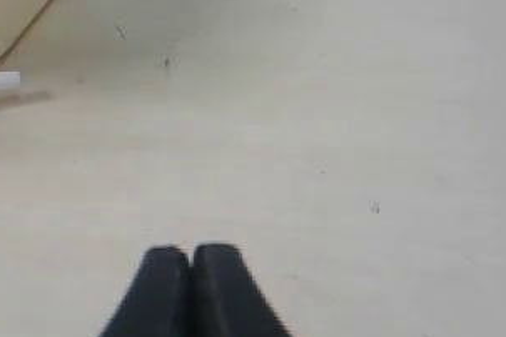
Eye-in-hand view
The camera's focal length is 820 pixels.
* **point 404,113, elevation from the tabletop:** 0 millimeters
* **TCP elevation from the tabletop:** 179 millimeters
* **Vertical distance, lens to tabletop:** 269 millimeters
